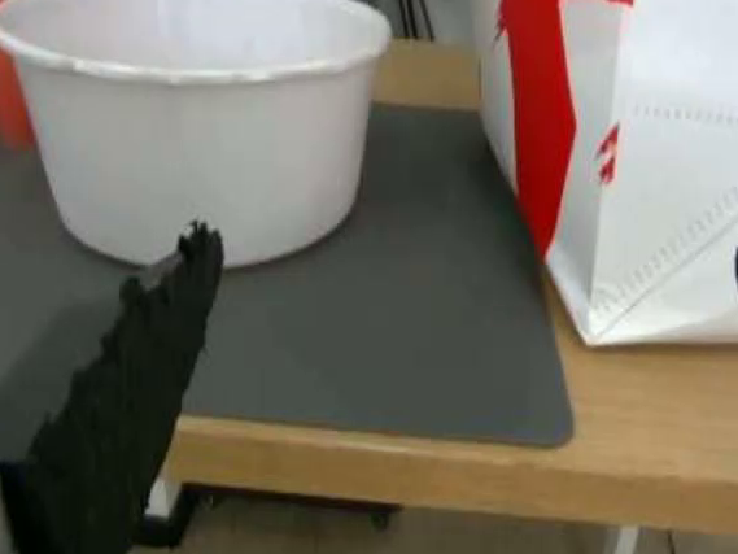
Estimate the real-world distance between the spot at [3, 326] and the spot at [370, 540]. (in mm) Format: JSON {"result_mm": 1050}
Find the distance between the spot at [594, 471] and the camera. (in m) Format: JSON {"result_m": 0.248}
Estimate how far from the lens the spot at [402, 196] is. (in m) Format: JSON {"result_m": 0.449}
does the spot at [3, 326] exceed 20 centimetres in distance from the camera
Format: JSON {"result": true}
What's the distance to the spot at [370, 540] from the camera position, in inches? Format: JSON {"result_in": 50.7}
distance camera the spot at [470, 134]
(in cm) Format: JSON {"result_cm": 55.0}
